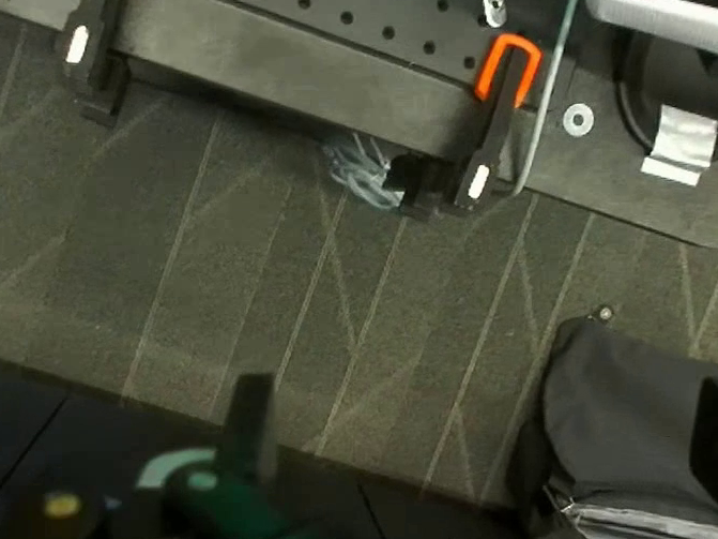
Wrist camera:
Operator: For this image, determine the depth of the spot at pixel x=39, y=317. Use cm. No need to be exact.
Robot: approx. 120 cm
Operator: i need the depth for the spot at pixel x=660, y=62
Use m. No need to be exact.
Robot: approx. 0.46 m
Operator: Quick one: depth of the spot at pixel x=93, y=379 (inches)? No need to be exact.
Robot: approx. 48 in
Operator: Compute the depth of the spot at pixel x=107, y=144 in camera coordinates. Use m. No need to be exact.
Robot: approx. 1.20 m
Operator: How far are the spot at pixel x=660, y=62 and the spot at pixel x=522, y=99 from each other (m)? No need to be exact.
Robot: approx. 0.08 m
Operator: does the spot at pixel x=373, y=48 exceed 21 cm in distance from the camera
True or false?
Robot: true
